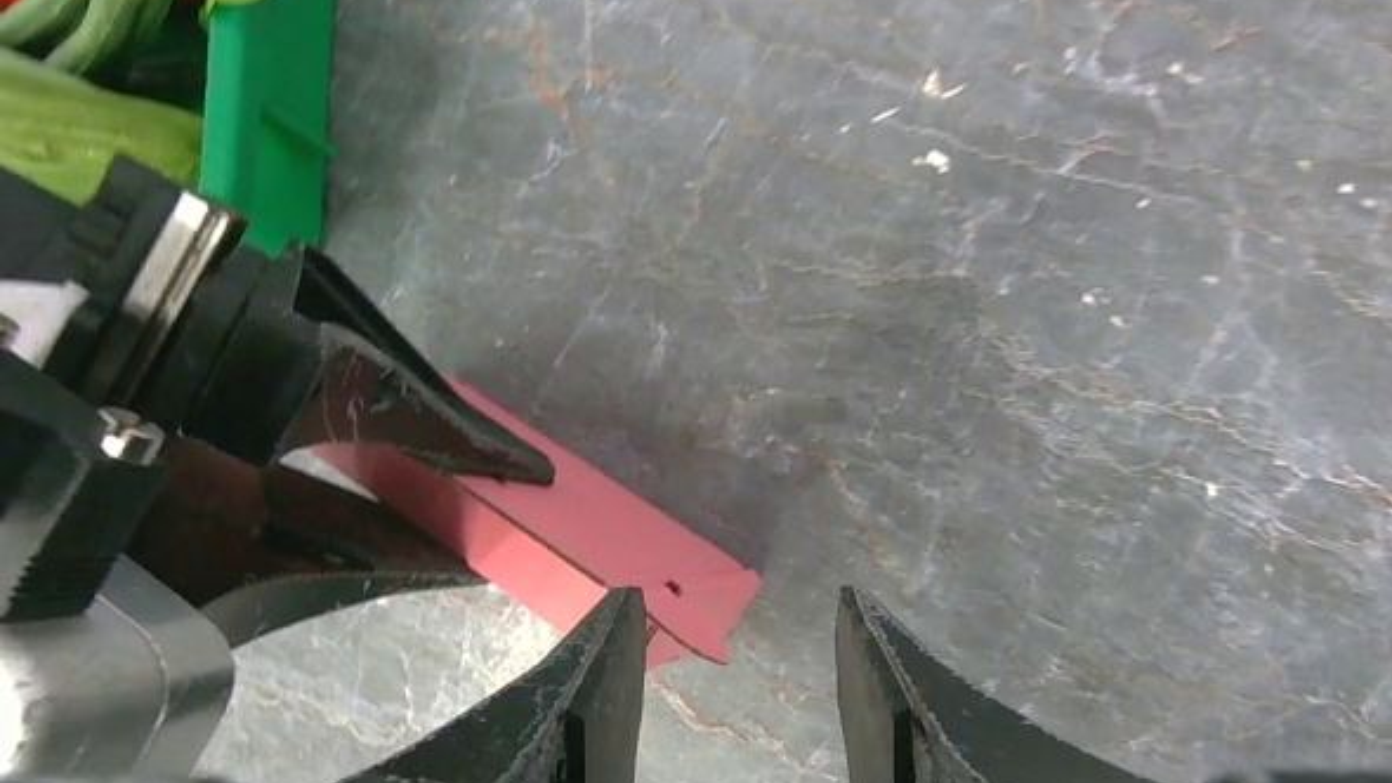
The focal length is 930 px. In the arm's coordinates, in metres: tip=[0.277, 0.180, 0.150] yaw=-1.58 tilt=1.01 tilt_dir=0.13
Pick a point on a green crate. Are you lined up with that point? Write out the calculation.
Green crate: at (265, 154)
Spot straight below the gripper: (833, 606)
Gap right in the picture ≈ -0.175 m
Gap up in the picture ≈ 0.145 m
Picture right, in the arm's axes = (cos(yaw), sin(yaw)) = (cos(-1.58), sin(-1.58)) = (-0.009, -1.000)
Picture up, in the arm's axes = (-sin(yaw), cos(yaw)) = (1.000, -0.009)
Move = gap right × picture right + gap up × picture up = -0.175 × (-0.009, -1.000) + 0.145 × (1.000, -0.009) = (0.147, 0.174) m
Goal = tip + move = (0.277, 0.180) + (0.147, 0.174) = (0.424, 0.354) m
Distance to move = √(0.147² + 0.174²) = 0.228 m
Lined up (within 0.02 m)? 0.228 ≥ 0.02, so no
